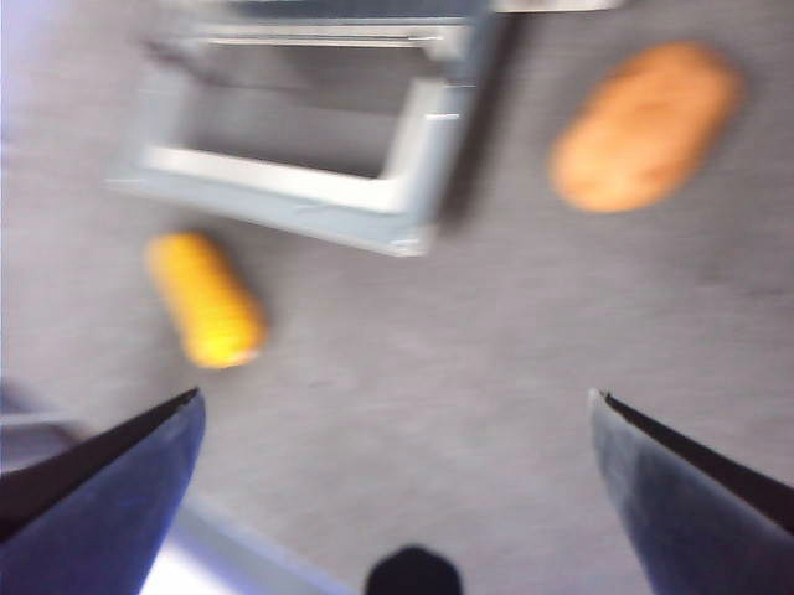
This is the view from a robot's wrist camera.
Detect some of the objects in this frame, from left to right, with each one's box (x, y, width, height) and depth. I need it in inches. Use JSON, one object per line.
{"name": "gray metal frame", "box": [109, 12, 395, 243], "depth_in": 13.4}
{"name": "yellow corn cob", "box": [148, 233, 119, 135], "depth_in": 15.9}

